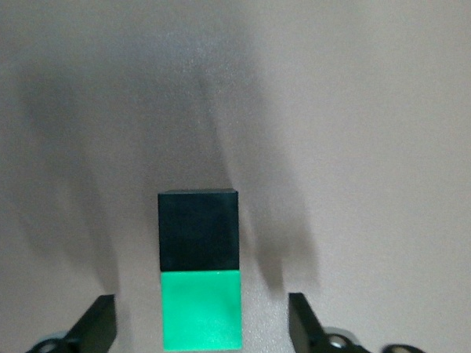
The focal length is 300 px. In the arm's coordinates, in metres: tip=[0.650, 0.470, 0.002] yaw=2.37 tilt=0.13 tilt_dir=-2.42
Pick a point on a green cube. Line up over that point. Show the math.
Green cube: pixel (202, 310)
Spot straight below the gripper: (202, 300)
Gap right in the image: about 0.002 m
Gap up in the image: about 0.008 m, after correcting for the viewing angle (in raw pixels, the point is below the landing spot)
Image right, in the arm's axes = (cos(yaw), sin(yaw)) = (cos(2.37), sin(2.37)) = (-0.717, 0.697)
Image up, in the arm's axes = (-sin(yaw), cos(yaw)) = (-0.697, -0.717)
Move = gap right * image right + gap up * image up = 0.002 * (-0.717, 0.697) + 0.008 * (-0.697, -0.717) = (-0.007, -0.004) m
New position = tip + move = (0.650, 0.470) + (-0.007, -0.004) = (0.643, 0.466) m
Distance to move = sqrt((-0.007)^2 + (-0.004)^2) = 0.008 m
Lined up already (within 0.02 m)? 0.008 < 0.02, so yes
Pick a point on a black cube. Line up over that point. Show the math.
Black cube: pixel (198, 229)
Spot straight below the gripper: (202, 300)
Gap right in the image: about 0.001 m
Gap up in the image: about 0.042 m
Image right, in the arm's axes = (cos(yaw), sin(yaw)) = (cos(2.37), sin(2.37)) = (-0.717, 0.697)
Image up, in the arm's axes = (-sin(yaw), cos(yaw)) = (-0.697, -0.717)
Move = gap right * image right + gap up * image up = 0.001 * (-0.717, 0.697) + 0.042 * (-0.697, -0.717) = (-0.030, -0.029) m
New position = tip + move = (0.650, 0.470) + (-0.030, -0.029) = (0.620, 0.441) m
Distance to move = sqrt((-0.030)^2 + (-0.029)^2) = 0.042 m
Lined up already (within 0.02 m)? 0.042 >= 0.02, so no
